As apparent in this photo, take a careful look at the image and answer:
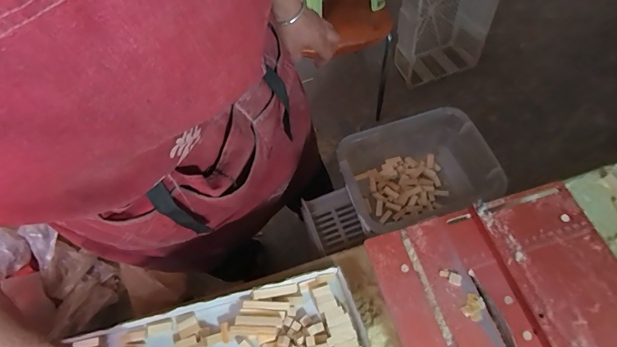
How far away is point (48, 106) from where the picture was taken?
0.18m

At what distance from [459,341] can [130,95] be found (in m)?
0.35

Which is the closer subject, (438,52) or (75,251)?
(75,251)

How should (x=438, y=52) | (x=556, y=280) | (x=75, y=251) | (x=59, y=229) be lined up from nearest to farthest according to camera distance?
(x=556, y=280), (x=59, y=229), (x=75, y=251), (x=438, y=52)

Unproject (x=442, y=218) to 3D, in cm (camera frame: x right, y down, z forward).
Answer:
(15.1, 5.1, 40.1)

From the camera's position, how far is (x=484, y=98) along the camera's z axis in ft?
5.02

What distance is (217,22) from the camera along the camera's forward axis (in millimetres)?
212

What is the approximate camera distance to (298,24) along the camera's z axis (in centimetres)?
54.6

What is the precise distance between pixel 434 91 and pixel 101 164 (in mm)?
1485

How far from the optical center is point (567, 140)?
1381 millimetres

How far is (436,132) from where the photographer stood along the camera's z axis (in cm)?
67.5

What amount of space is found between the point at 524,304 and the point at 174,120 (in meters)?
0.36

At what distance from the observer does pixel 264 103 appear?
1.343ft

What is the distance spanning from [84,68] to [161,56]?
0.132 ft

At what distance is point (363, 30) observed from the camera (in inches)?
43.85

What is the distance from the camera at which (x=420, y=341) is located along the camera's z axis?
348 mm

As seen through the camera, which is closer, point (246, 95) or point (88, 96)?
point (88, 96)

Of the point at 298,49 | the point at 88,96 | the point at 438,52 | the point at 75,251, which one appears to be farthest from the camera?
the point at 438,52

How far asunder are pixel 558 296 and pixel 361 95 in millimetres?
1199

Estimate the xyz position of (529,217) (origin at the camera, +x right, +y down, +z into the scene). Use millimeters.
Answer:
(242, 48, 389)

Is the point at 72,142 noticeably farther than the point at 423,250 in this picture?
No

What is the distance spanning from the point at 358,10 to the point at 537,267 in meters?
0.99

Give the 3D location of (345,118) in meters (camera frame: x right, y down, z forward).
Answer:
(0.150, -0.222, 1.436)
